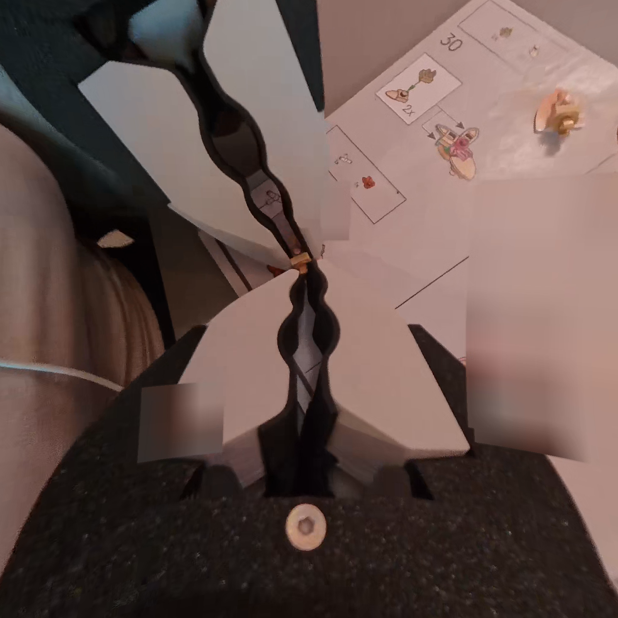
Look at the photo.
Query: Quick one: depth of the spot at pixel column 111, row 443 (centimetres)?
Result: 6.5
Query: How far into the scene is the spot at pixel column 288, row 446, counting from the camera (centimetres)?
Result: 7.6
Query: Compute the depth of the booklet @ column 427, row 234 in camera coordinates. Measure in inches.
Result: 5.5
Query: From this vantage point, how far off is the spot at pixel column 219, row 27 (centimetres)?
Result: 9.6
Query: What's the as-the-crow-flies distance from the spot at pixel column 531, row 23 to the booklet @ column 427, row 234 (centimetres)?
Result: 10.5
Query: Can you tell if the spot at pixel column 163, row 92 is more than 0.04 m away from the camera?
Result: yes
